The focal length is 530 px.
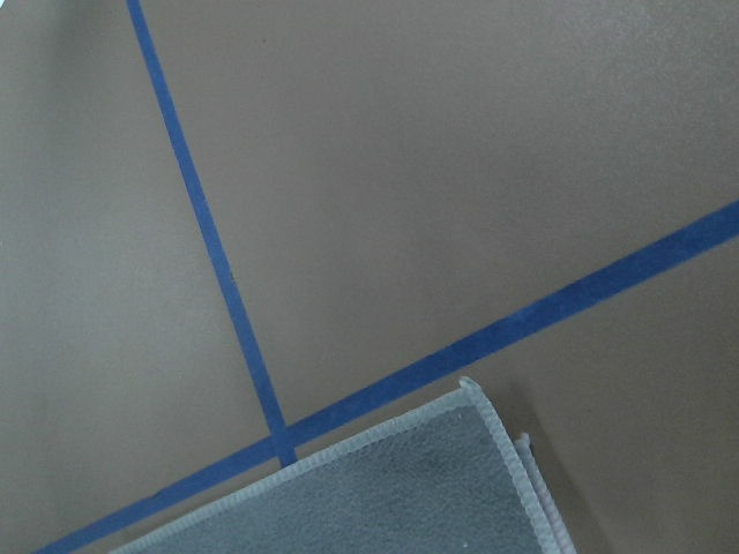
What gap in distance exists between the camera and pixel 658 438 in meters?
0.173

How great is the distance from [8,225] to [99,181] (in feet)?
0.355

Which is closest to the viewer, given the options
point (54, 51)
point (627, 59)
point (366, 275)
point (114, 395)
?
point (627, 59)

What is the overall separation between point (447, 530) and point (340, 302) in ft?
0.336

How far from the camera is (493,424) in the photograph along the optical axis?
0.196 metres

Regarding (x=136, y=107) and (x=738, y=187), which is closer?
(x=738, y=187)

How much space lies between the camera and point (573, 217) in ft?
0.633

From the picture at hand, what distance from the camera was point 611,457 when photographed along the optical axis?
180 mm

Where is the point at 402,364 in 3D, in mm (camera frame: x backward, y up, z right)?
(-222, -37, 14)

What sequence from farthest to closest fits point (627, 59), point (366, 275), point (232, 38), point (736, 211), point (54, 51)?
point (54, 51) → point (232, 38) → point (366, 275) → point (627, 59) → point (736, 211)

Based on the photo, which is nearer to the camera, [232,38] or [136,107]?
[232,38]

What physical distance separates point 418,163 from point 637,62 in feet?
0.289

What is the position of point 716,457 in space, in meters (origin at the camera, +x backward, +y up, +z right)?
(-0.165, -0.057, 0.108)

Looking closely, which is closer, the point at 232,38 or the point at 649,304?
the point at 649,304

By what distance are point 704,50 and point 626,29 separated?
0.089 ft

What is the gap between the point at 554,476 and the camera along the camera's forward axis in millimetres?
188

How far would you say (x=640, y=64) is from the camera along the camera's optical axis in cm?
18.7

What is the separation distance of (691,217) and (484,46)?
0.104 m

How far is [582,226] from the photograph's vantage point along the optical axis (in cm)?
19.1

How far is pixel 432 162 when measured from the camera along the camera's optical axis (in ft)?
0.733

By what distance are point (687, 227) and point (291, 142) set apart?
176 millimetres

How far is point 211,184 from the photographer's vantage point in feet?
0.947

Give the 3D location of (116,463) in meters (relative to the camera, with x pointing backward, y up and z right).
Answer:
(-0.306, -0.109, -0.146)
